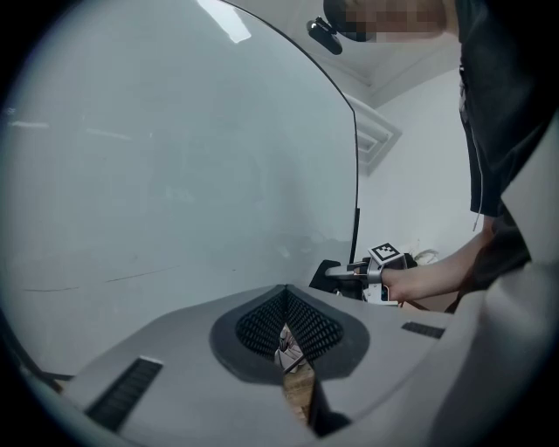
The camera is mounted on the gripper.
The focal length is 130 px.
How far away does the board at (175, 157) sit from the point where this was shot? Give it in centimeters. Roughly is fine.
Approx. 14 cm

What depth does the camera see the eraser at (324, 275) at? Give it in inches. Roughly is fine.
Approx. 13 in

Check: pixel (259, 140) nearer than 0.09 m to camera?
No

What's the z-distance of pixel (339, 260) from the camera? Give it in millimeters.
Approx. 571 mm

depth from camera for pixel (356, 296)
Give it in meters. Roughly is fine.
Approx. 0.27 m

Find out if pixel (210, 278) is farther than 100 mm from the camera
Yes

